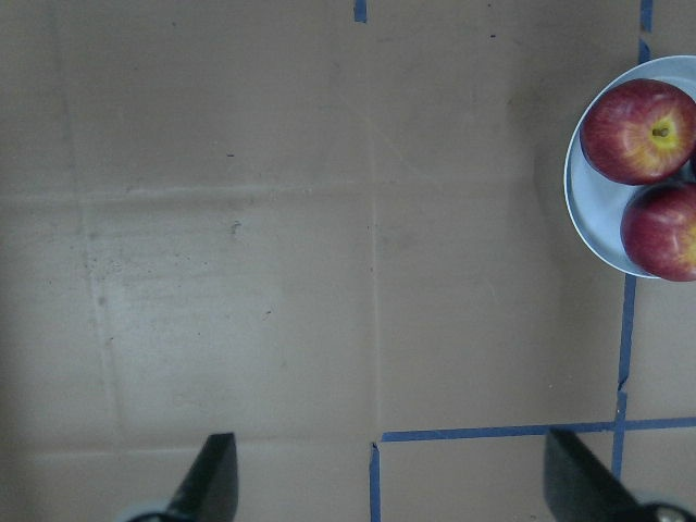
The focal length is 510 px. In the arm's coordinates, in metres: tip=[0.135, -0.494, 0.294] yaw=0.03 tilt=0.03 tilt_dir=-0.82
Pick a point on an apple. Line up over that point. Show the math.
Apple: pixel (638, 129)
Spot straight below the gripper: (359, 285)
Offset right in the picture ≈ 0.202 m
Offset up in the picture ≈ 0.122 m
Picture right, in the arm's axes = (cos(yaw), sin(yaw)) = (cos(0.03), sin(0.03)) = (1.000, 0.030)
Picture up, in the arm's axes = (-sin(yaw), cos(yaw)) = (-0.030, 1.000)
Move = offset right × picture right + offset up × picture up = 0.202 × (1.000, 0.030) + 0.122 × (-0.030, 1.000) = (0.198, 0.128) m
Goal = tip + move = (0.135, -0.494) + (0.198, 0.128) = (0.333, -0.366) m
Length of the move = √(0.198² + 0.128²) = 0.236 m
Lined up before moving (within 0.02 m)? 0.236 ≥ 0.02, so no
